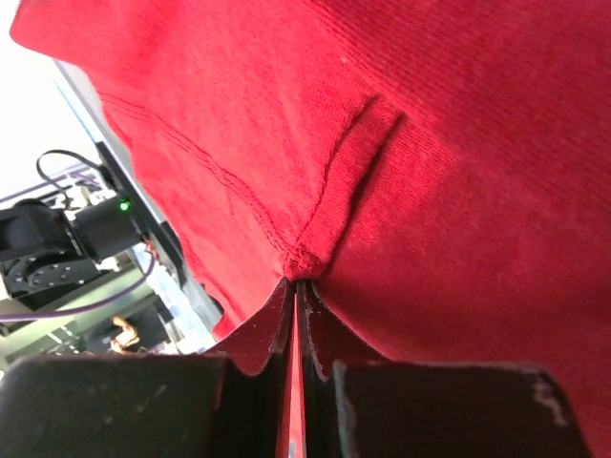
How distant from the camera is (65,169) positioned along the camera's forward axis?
2.284 ft

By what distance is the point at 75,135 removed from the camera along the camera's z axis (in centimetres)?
62.7

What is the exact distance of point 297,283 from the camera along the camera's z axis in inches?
5.23

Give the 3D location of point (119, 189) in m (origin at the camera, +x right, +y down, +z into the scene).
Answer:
(-0.220, -0.051, 0.440)

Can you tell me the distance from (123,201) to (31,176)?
410 millimetres

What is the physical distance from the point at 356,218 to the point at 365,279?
0.84 inches

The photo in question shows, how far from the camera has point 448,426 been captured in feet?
0.099

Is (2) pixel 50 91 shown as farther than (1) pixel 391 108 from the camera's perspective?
Yes

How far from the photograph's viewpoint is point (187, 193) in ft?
0.716

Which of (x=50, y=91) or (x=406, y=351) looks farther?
(x=50, y=91)

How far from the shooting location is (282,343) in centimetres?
8.3

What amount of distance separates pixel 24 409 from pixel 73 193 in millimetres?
775

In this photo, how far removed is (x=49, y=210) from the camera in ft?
1.340

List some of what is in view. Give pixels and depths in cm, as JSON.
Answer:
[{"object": "red cloth", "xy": [458, 143], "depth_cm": 5.8}]

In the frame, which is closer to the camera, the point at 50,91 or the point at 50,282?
the point at 50,282

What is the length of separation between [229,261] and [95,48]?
4.94 inches

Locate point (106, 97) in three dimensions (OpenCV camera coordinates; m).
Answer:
(-0.112, -0.076, 0.209)

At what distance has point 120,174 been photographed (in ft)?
1.410
